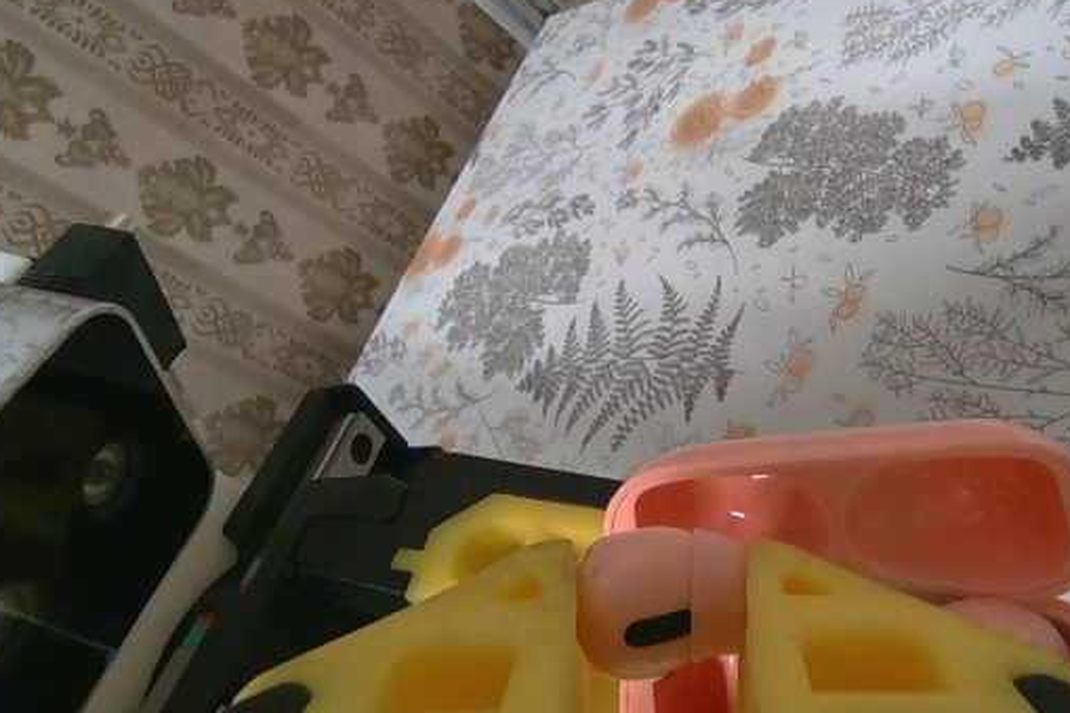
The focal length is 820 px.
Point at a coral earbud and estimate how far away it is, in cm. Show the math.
Location: (659, 589)
Opposite edges: (662, 528), (662, 676)
Span in the image = 676 - 528 = 148 px
Physical span ≈ 1.5 cm
Distance from the camera = focal length · physical span / span in the image = 820 · 1.5 / 148 = 8.3 cm
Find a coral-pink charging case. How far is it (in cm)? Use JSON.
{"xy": [972, 507], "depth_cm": 9.9}
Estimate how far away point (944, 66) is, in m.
0.386
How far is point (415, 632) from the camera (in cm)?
7.2
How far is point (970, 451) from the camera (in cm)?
9.5
